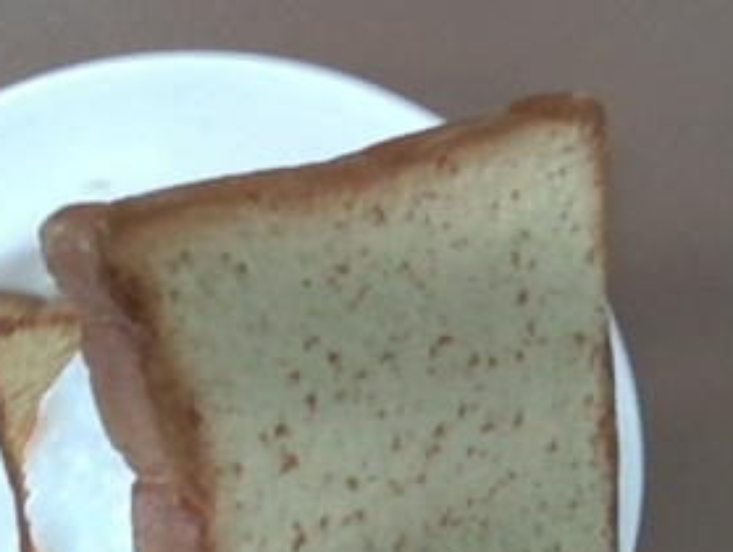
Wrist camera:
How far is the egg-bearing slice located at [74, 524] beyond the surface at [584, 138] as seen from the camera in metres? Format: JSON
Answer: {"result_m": 0.067}
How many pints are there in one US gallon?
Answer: Eight pints
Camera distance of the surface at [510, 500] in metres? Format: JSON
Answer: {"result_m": 0.179}
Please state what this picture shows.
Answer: The picture shows a close view of a large slice of toasted bread over a white plate, with part of another slice visible at the left.
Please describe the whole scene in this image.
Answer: A white round plate rests on a plain brownish-grey surface. A large slice of bread with a brown crust and scattered brown specks dominates the view and covers much of the plate. At the left edge, part of another slice is visible beside a smooth white area that resembles egg white.
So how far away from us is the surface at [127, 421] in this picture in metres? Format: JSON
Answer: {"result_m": 0.151}
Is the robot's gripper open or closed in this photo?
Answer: This cannot be determined, because no part of the gripper is visible in the photo.
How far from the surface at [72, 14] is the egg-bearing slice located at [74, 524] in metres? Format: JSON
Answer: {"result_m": 0.127}
